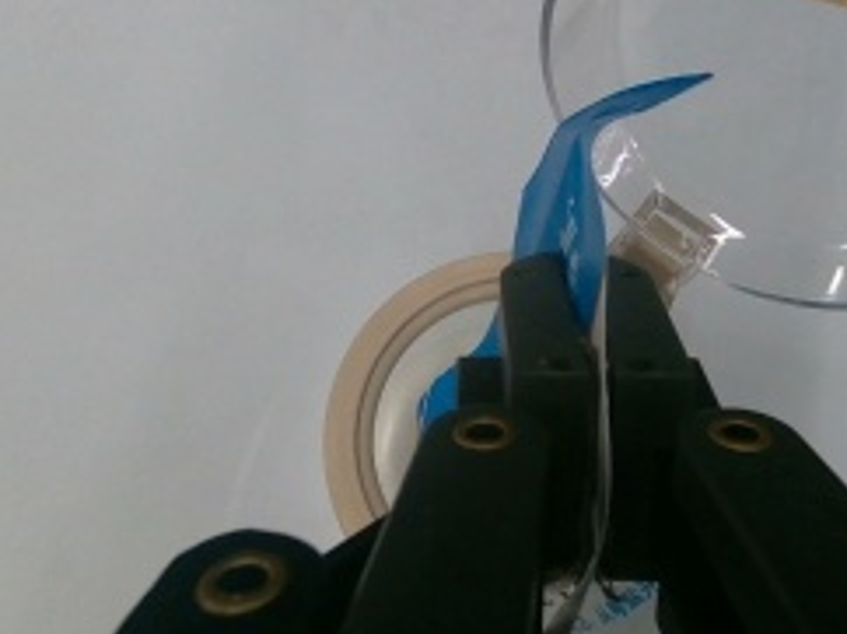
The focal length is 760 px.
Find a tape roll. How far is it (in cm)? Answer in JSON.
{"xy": [428, 327], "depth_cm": 16.0}
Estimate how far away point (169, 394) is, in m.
0.239
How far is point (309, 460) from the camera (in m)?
0.239
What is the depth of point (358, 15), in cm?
27.7
